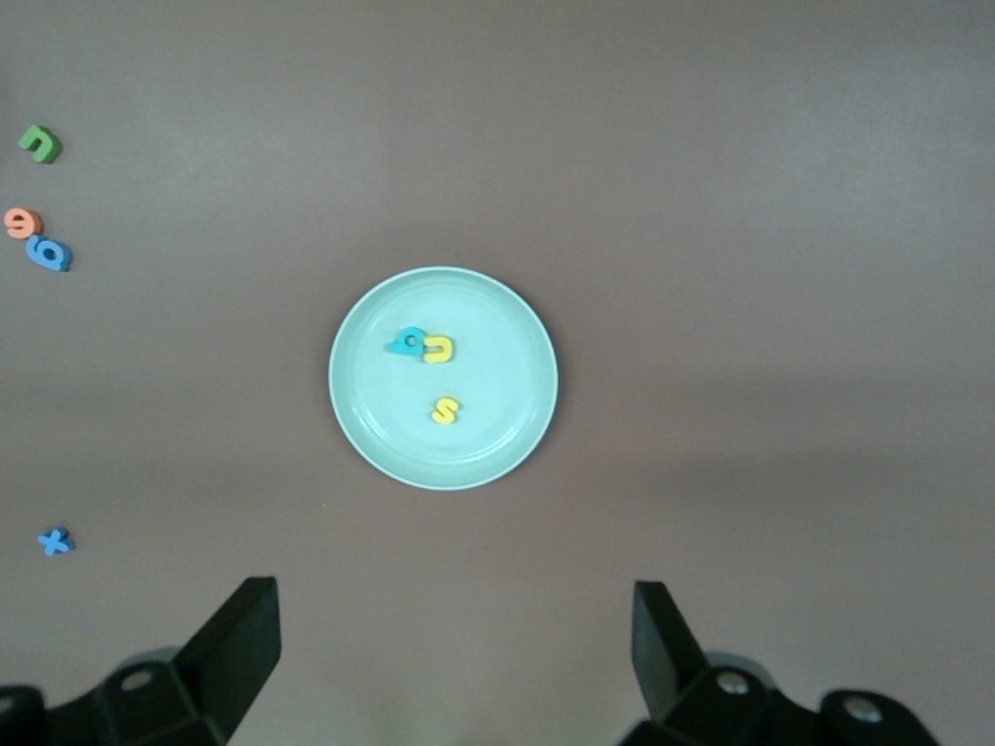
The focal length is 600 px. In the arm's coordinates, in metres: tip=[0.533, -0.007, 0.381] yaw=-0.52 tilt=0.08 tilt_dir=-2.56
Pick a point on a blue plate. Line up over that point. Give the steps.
Blue plate: at (499, 373)
Going straight down, the gripper lands at: (500, 363)
Gap right in the picture ~ 0.000 m
Gap up in the picture ~ -0.009 m
Picture right, in the arm's axes = (cos(yaw), sin(yaw)) = (cos(-0.52), sin(-0.52)) = (0.868, -0.497)
Picture up, in the arm's axes = (-sin(yaw), cos(yaw)) = (0.497, 0.868)
Move = gap right * picture right + gap up * picture up = 0.000 * (0.868, -0.497) + (-0.009) * (0.497, 0.868) = (-0.004, -0.008) m
Goal = tip + move = (0.533, -0.007) + (-0.004, -0.008) = (0.529, -0.015) m
Length of the move = sqrt((-0.004)**2 + (-0.008)**2) = 0.009 m
Lined up before moving (within 0.02 m)? 0.009 < 0.02, so yes
